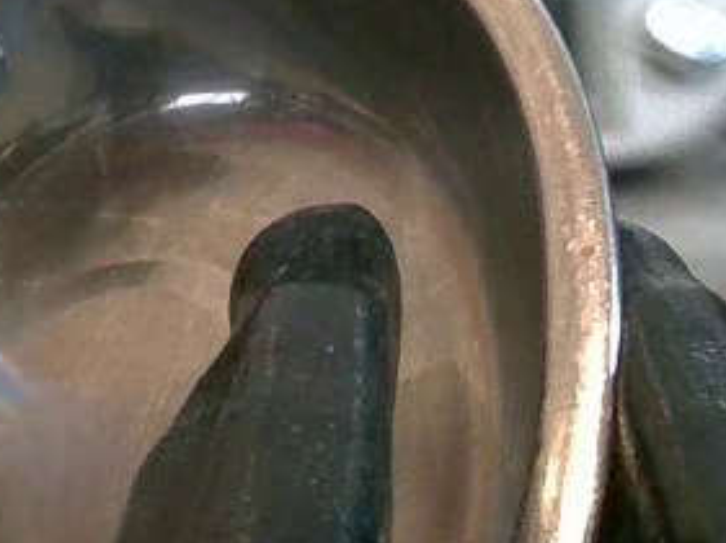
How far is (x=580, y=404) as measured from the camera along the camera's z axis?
6.9cm

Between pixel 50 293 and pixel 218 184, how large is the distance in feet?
0.117

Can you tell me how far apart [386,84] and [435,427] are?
48mm

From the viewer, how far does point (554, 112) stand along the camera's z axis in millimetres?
87

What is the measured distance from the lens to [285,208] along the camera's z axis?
0.512ft

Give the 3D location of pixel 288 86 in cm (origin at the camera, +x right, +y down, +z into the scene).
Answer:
(-1.2, -2.9, 15.9)

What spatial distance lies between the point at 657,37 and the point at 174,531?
0.461 meters

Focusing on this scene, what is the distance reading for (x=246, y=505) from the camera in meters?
0.062

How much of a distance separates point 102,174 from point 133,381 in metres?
0.039

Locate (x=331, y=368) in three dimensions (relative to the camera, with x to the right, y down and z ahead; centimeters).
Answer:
(-0.2, 0.6, 7.0)

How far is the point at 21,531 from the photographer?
0.153 meters

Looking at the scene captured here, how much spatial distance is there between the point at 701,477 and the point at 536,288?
0.063ft

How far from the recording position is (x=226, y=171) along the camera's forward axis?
0.540 ft

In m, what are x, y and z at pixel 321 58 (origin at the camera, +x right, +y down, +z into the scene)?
(-0.006, -0.031, 0.150)

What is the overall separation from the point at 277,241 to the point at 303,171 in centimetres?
5.7

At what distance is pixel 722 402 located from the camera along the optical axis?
69 millimetres

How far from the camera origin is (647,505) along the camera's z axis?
0.066 meters

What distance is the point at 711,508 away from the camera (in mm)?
63
